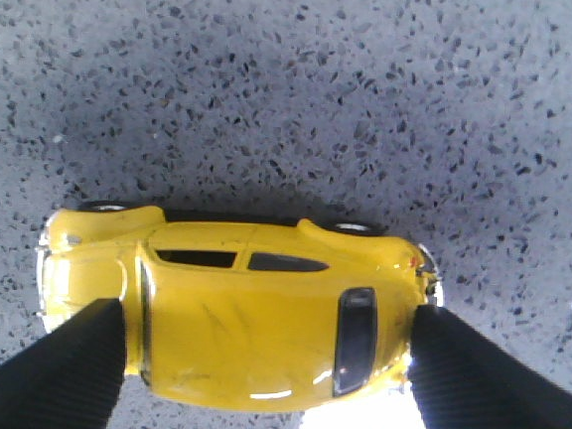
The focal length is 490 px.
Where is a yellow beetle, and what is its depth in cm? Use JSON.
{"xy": [254, 314], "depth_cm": 10.8}
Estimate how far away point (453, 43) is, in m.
0.128
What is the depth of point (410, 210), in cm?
13.6
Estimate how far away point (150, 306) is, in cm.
11.1
